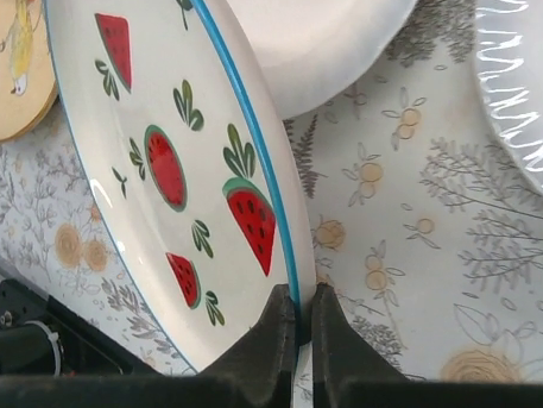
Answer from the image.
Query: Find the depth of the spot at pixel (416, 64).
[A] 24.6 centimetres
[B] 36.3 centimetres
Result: [A] 24.6 centimetres
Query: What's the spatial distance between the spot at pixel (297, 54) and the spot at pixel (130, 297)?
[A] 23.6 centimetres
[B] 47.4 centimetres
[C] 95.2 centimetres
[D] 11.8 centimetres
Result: [A] 23.6 centimetres
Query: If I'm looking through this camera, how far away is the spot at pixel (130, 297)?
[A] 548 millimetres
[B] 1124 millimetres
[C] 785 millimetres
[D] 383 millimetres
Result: [D] 383 millimetres
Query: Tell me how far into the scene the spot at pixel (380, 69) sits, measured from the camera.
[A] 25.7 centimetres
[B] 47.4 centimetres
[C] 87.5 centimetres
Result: [A] 25.7 centimetres
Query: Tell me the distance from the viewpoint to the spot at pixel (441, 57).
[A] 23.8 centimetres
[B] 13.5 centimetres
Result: [A] 23.8 centimetres
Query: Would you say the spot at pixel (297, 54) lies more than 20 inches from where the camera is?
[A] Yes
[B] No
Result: [B] No
